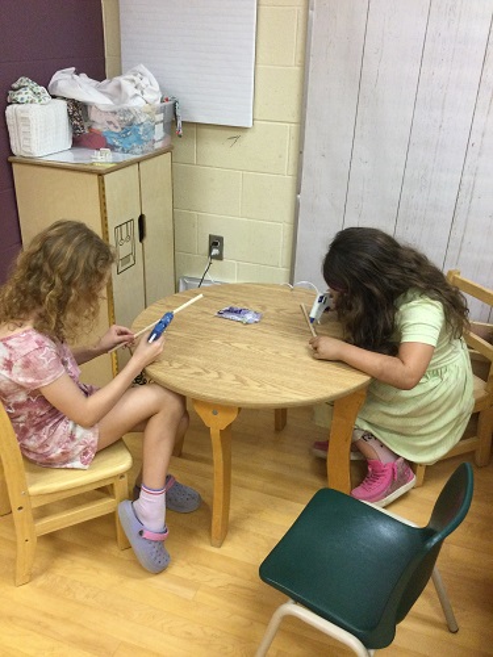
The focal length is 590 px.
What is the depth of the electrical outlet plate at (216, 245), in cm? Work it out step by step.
Endpoints: (216, 235), (215, 260)
Real span ≈ 11.7 cm
Span in pixels = √((216 − 215)² + (260 − 235)²) = 25 px
Distance = focal length × real span / span in pixels = 590 × 11.7 / 25 = 276.1 cm
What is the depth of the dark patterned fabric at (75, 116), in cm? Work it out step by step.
Endpoints: (72, 99), (77, 136)
Real span ≈ 14.5 cm
Span in pixels = √((77 − 72)² + (136 − 99)²) = 37 px
Distance = focal length × real span / span in pixels = 590 × 14.5 / 37 = 231.2 cm
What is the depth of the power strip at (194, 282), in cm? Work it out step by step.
Endpoints: (178, 290), (221, 281)
Real span ≈ 21.3 cm
Span in pixels = √((221 − 178)² + (290 − 281)²) = 44 px
Distance = focal length × real span / span in pixels = 590 × 21.3 / 44 = 285.6 cm
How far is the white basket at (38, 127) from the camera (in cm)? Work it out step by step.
Endpoints: (7, 127), (70, 127)
Real span ≈ 23.0 cm
Span in pixels = 70 − 7 = 63 px
Distance = focal length × real span / span in pixels = 590 × 23.0 / 63 = 215.4 cm
